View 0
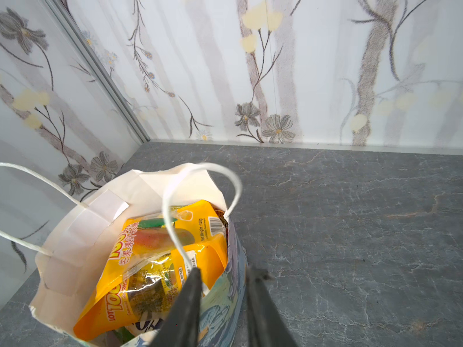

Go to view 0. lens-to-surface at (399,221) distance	394 mm
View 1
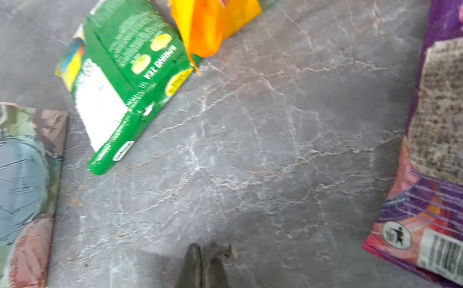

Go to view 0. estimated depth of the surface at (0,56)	466 mm
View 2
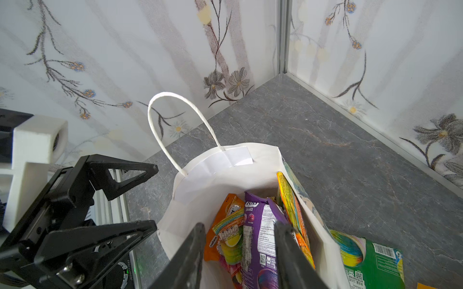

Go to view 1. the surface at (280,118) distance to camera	176 mm
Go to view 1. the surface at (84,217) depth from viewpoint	250 mm
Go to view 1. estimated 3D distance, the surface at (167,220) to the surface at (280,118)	115 mm
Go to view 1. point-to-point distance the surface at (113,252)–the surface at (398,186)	217 mm
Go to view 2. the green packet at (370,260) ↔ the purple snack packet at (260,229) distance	241 mm
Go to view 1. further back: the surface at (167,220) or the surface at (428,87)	The surface at (167,220)
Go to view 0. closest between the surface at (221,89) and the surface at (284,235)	The surface at (284,235)
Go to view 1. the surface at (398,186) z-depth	136 mm
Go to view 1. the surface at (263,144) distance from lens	180 mm
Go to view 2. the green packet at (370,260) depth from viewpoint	309 mm
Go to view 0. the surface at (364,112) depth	499 mm
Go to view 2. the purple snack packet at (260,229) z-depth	249 mm
